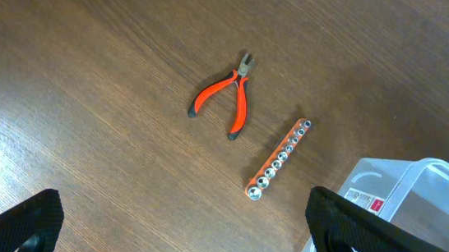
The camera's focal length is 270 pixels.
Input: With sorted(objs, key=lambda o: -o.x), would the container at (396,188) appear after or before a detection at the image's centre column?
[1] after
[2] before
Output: [2] before
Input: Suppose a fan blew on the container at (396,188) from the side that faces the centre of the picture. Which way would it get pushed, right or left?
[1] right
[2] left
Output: [1] right
